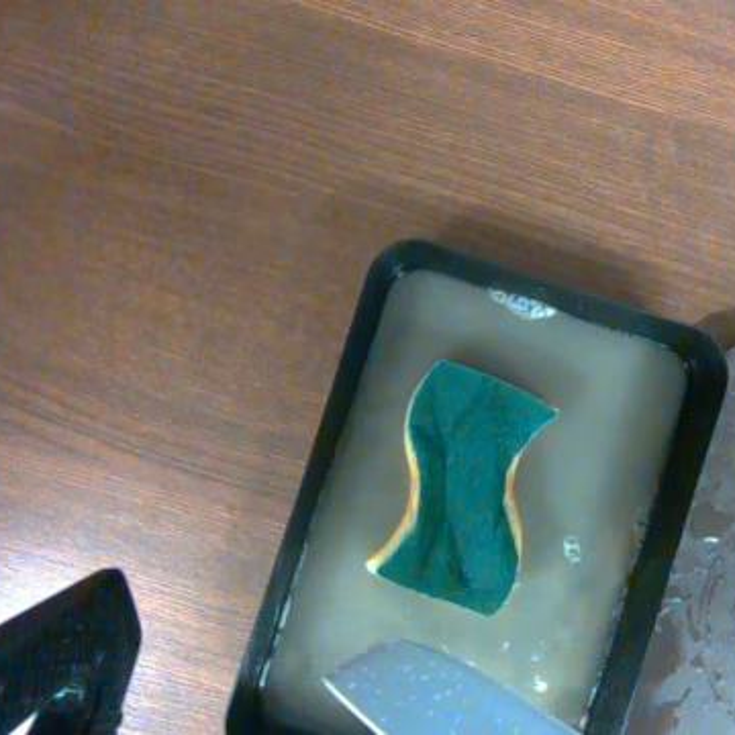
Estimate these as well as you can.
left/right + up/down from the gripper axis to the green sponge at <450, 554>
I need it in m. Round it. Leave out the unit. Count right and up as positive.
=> -0.01, -0.15
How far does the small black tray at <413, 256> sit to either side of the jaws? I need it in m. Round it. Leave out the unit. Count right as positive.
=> -0.03
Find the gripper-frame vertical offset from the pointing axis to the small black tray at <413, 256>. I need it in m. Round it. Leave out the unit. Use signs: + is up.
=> -0.03
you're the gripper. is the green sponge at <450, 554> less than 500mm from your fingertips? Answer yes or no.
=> Yes.
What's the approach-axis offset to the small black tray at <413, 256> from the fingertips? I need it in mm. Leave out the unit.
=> 280
